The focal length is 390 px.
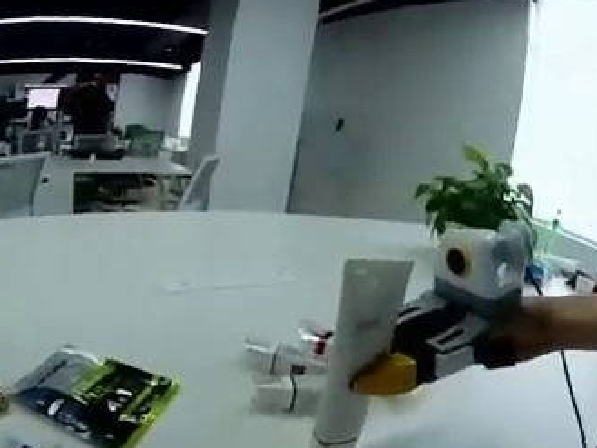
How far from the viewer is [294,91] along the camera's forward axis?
3.233m

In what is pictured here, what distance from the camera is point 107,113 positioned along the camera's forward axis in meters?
3.796

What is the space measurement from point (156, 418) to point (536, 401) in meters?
0.495

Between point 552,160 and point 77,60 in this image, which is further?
point 77,60

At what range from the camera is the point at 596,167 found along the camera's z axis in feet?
6.200

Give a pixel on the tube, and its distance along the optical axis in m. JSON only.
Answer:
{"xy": [354, 350], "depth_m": 0.258}

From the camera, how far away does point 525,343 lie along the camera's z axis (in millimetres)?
299

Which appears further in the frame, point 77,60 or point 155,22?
point 77,60

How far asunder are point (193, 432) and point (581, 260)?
8.140 ft

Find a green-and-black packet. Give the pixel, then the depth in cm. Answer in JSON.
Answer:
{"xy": [97, 401], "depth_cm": 30.3}

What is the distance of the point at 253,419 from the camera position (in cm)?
33.2

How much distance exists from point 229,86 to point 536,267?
8.433 ft

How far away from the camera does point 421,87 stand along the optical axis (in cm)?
306.2

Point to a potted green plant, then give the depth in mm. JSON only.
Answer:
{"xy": [476, 202], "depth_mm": 1008}

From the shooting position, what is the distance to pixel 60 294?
510 mm

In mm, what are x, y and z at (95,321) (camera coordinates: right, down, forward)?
(-275, 123, 456)

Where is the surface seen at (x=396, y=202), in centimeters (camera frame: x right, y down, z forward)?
(84.2, -20.5, 325.9)

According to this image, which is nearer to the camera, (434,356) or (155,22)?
(434,356)

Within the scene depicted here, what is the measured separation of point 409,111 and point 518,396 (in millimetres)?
3071

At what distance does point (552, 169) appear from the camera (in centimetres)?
215.5
